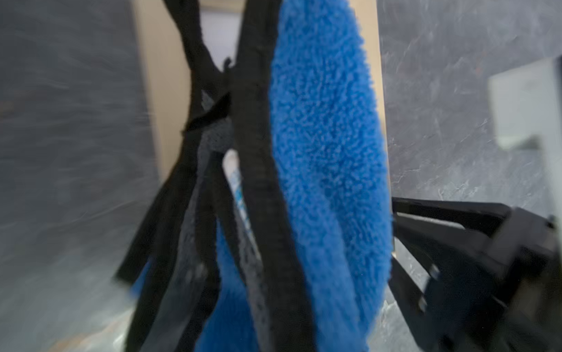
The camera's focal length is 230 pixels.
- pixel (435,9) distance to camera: 19.4 cm.
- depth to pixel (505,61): 24.0 cm.
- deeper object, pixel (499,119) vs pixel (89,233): Pixel (89,233).
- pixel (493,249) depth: 9.3 cm.
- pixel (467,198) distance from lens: 23.1 cm.
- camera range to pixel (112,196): 12.4 cm.
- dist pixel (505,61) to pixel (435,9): 12.9 cm.
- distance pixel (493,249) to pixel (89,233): 18.6 cm.
